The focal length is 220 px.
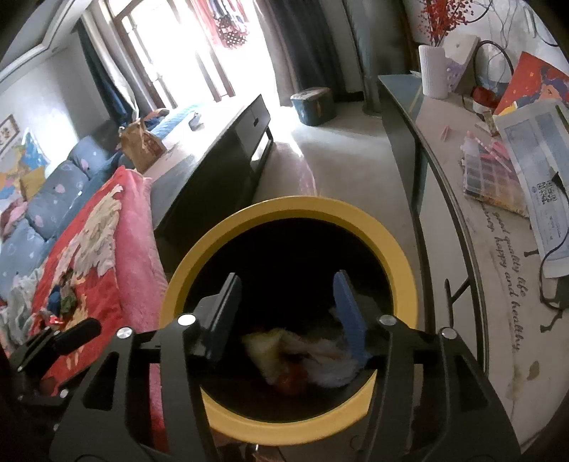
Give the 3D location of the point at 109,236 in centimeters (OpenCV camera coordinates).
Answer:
(-27.1, 1.5, 26.1)

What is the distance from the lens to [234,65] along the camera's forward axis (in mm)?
2040

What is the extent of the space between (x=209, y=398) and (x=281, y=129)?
184.0 cm

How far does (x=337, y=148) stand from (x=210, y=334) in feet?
4.484

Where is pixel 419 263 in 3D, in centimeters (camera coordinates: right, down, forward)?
(46.2, 12.8, 64.1)

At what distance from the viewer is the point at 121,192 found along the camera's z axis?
1.315 feet

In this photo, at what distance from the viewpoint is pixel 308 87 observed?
159.3 cm

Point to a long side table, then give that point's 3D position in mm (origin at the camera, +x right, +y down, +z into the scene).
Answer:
(462, 220), at (273, -8, 254)

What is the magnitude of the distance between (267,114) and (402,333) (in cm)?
164.8

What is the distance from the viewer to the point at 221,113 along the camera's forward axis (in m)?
1.129

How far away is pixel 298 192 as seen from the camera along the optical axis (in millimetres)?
1117

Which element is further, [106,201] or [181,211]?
[181,211]

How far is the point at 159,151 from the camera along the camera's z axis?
38.14 inches

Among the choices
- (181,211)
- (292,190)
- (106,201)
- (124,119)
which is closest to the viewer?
(106,201)

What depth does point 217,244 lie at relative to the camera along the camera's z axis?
0.279 m

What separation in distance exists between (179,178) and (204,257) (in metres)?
0.539

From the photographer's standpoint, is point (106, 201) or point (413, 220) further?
point (413, 220)

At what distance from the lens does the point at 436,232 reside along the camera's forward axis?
0.419 m

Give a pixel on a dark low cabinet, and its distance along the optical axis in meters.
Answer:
(221,160), 0.859 meters
